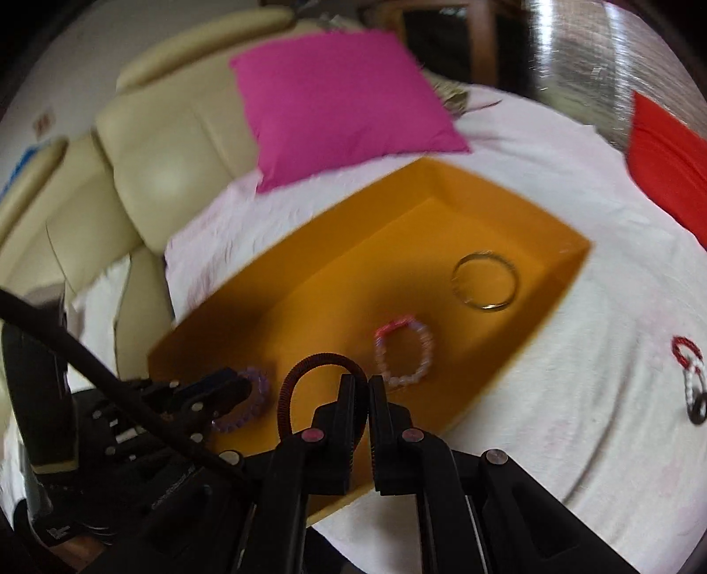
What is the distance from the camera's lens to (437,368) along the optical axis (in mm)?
192

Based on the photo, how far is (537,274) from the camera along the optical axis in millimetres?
213

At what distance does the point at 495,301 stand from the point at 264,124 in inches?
16.91

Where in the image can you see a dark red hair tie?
[305,379]

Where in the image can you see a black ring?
(693, 415)

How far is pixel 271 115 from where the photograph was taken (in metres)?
0.342

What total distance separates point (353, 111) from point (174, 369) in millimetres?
440

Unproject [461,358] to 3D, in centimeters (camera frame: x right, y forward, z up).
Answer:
(7.8, 19.1, -3.5)

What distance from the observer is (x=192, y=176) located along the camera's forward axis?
0.406 meters

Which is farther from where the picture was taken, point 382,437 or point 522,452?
point 522,452

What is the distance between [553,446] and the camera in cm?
14.0

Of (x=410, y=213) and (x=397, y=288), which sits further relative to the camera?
(x=410, y=213)

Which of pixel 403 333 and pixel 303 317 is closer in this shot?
pixel 403 333

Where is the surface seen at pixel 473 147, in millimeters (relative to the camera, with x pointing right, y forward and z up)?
(231, 433, 326)

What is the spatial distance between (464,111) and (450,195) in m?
0.373

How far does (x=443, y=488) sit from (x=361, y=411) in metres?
0.061

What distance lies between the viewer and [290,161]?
0.379 m

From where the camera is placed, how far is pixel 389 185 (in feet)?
0.837

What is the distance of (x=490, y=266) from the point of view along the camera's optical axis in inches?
9.05
